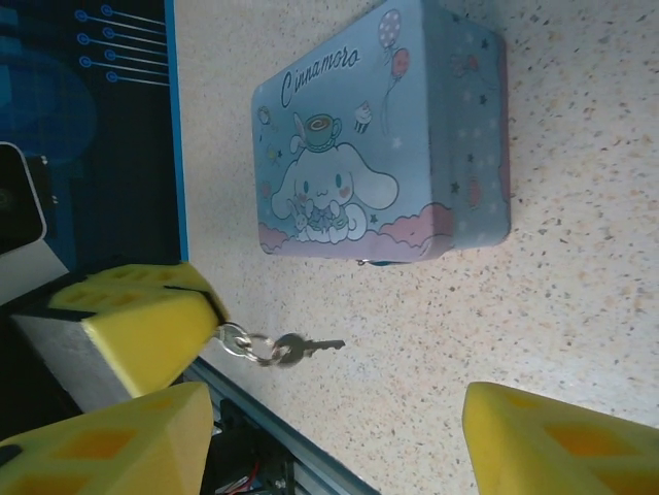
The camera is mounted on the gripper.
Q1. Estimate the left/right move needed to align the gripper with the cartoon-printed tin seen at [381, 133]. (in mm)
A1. 24 to the right

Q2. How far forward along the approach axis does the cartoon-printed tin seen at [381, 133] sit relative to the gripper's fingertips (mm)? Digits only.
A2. 143

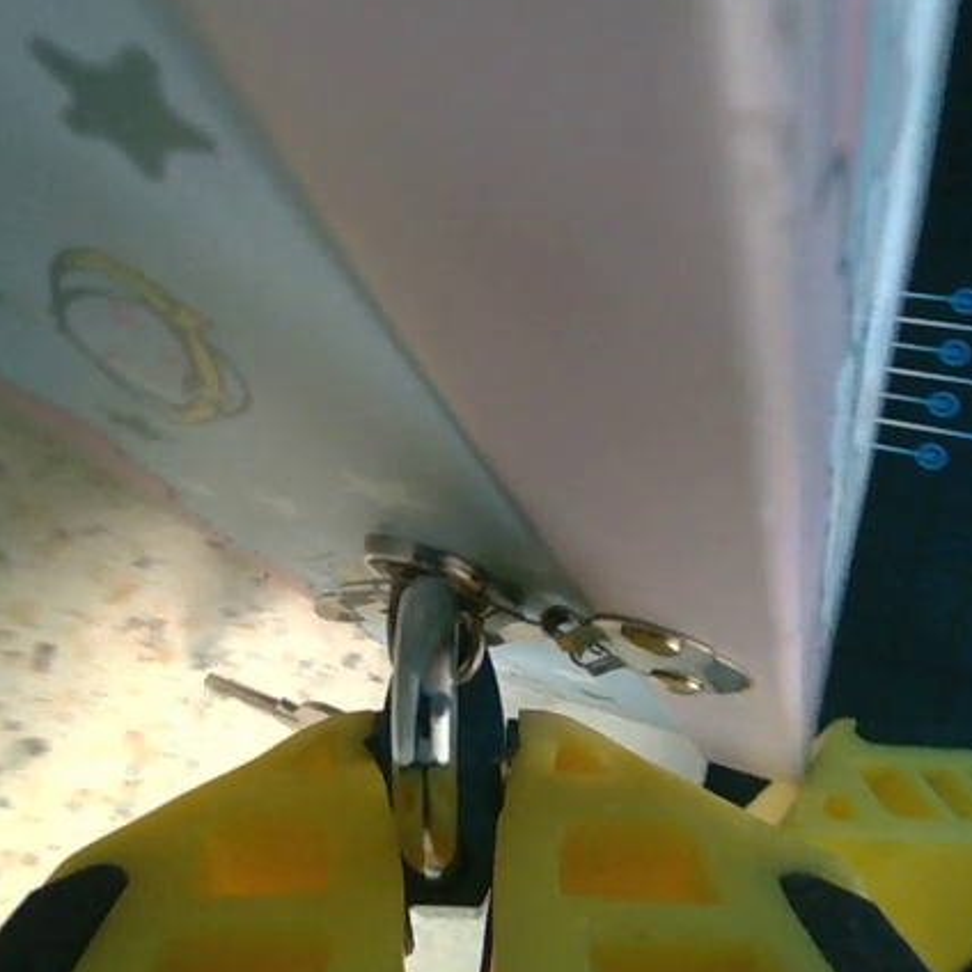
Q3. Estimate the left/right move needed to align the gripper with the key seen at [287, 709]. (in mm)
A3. 28 to the left

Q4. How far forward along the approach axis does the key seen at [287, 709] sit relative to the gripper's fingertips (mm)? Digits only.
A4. 48

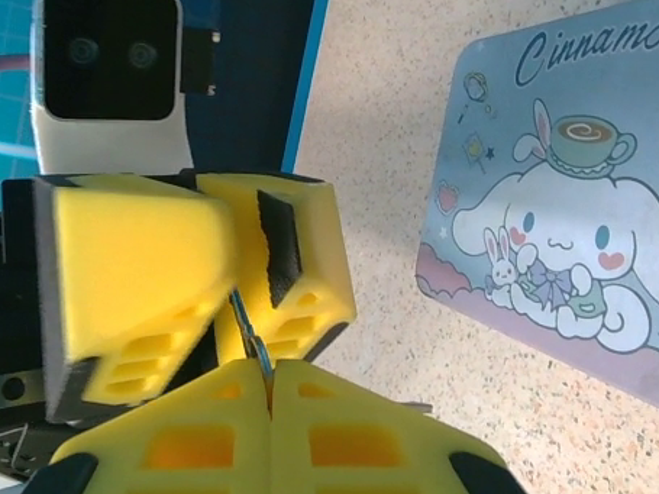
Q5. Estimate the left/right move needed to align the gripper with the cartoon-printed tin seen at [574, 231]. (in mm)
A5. 110 to the right

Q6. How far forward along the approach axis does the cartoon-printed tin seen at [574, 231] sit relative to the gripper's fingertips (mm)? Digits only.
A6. 106

